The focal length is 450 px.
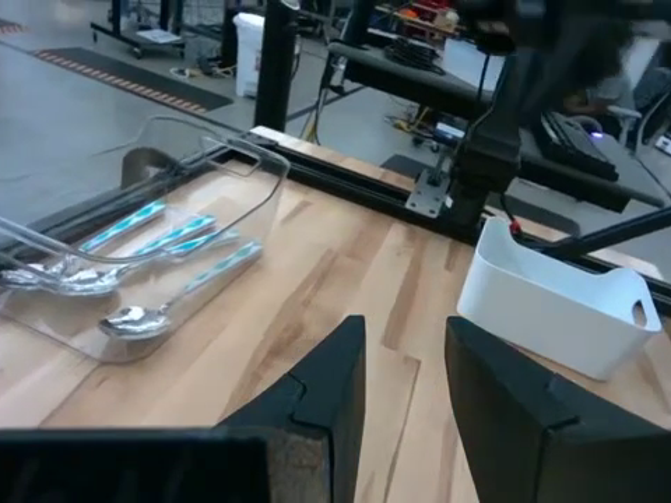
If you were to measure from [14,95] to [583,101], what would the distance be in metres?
3.396

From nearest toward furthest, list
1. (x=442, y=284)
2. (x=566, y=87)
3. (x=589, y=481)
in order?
(x=589, y=481) → (x=566, y=87) → (x=442, y=284)

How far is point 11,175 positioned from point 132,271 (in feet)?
7.000

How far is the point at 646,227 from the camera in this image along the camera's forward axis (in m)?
0.577

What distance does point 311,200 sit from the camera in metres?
0.663

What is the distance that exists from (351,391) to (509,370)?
2.7cm

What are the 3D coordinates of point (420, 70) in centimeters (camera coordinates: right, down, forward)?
(18.3, -38.8, 96.2)

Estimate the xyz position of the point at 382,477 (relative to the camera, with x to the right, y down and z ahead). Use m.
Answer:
(0.034, 0.162, 0.320)

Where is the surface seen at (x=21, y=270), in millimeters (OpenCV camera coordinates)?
(-253, 15, 381)

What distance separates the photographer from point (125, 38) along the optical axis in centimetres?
408.3

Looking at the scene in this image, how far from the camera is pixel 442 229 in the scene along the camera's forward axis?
0.669 metres

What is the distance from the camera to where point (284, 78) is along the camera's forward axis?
1902 mm

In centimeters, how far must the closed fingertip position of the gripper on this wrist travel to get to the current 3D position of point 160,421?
27.4

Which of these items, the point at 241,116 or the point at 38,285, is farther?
the point at 241,116

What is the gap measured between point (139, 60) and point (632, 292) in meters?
4.363

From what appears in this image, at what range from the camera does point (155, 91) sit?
11.340ft

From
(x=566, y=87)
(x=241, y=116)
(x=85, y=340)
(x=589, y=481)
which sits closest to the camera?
(x=589, y=481)

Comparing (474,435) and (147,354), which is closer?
(474,435)

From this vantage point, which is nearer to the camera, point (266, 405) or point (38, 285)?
point (266, 405)

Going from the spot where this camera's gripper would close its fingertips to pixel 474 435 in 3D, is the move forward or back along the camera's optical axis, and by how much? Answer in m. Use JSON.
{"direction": "back", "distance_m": 0.025}

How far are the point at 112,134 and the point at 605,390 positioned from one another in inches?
112.28

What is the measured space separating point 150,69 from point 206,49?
69.8cm

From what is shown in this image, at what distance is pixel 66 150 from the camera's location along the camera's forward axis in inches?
95.35

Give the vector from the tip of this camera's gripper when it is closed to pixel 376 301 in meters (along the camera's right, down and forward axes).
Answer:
(0.028, 0.034, 0.388)

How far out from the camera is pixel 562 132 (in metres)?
1.036

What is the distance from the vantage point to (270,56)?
185.3cm

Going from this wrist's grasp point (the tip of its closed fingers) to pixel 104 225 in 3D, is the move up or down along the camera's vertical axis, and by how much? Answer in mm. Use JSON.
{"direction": "up", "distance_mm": 47}
